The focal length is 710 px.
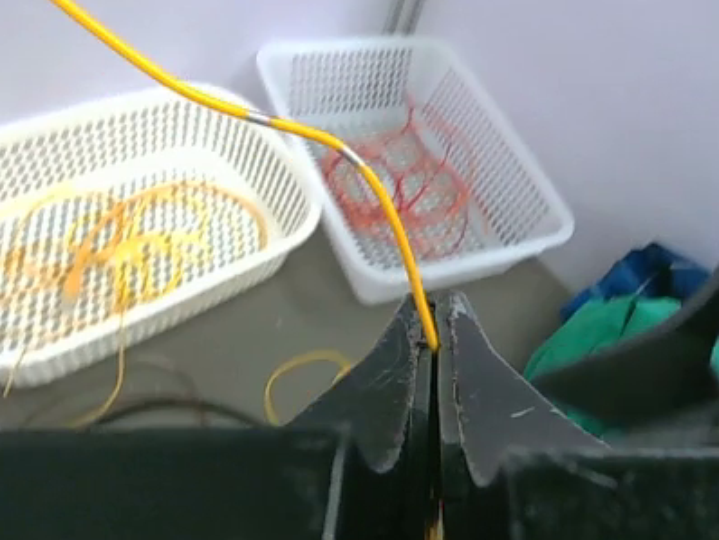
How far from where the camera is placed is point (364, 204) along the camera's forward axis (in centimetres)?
83.0

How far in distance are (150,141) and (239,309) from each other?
0.219m

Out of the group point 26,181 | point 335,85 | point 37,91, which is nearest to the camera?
point 37,91

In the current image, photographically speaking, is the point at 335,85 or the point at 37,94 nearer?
the point at 37,94

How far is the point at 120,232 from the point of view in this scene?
0.739 meters

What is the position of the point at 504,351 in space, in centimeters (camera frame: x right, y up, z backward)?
(15.8, -8.7, -75.8)

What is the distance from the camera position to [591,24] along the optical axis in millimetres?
713

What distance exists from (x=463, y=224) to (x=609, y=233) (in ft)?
0.570

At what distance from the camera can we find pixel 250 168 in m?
0.794

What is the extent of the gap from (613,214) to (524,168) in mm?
116

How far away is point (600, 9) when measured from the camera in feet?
2.290

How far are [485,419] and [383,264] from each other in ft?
2.310

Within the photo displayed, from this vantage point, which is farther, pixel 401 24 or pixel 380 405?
pixel 401 24

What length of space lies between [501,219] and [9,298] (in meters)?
0.517

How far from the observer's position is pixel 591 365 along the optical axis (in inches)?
14.01

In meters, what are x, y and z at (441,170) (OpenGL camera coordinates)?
(0.106, 0.127, -0.888)

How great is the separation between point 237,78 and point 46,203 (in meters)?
0.249

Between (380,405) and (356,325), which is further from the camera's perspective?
(356,325)

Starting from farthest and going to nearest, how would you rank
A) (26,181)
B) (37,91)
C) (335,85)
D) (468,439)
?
(335,85) → (26,181) → (37,91) → (468,439)

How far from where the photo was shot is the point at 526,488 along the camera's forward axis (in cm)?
3.4

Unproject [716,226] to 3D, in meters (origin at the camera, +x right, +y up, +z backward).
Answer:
(0.371, 0.044, -0.698)

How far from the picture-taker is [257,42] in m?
0.804

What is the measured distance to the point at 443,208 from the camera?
2.799 feet
